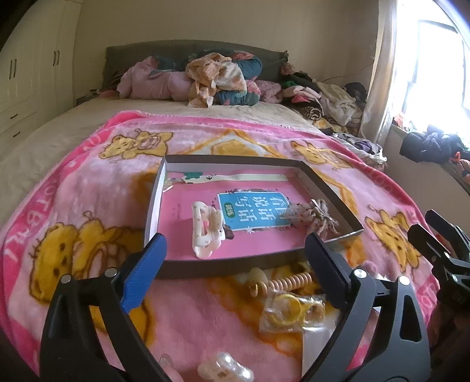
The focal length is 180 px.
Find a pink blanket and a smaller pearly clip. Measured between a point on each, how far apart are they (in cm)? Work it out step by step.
Pink blanket: at (82, 219), depth ≈ 20.3 cm
Smaller pearly clip: at (208, 236), depth ≈ 19.6 cm
Difference in the image plane ≈ 20.6 cm
Depth difference = 20.3 - 19.6 = 0.7 cm
Straight-line distance = sqrt(difference in the image plane^2 + depth difference^2) = sqrt(20.6^2 + 0.7^2) = 20.6 cm
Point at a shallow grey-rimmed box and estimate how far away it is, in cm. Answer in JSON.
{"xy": [172, 163], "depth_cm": 33.4}
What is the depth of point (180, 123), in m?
0.567
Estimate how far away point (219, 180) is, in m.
0.341
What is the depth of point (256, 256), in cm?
17.1
